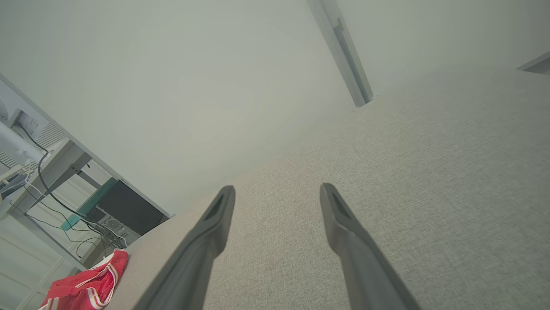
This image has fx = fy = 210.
- Can you tell how far pixel (287, 169) is from the camera?
- approx. 0.409 metres
- Is pixel (398, 30) less than 0.3 metres from the camera? Answer yes or no.
- no
- I'm checking: pixel (89, 137) further than 2 metres from the camera? Answer yes or no.
- no
- checking depth order, pixel (252, 125) or pixel (511, 209) nearer the camera?
- pixel (511, 209)
- What's the range from the camera to pixel (180, 108)?
- approx. 0.753 metres
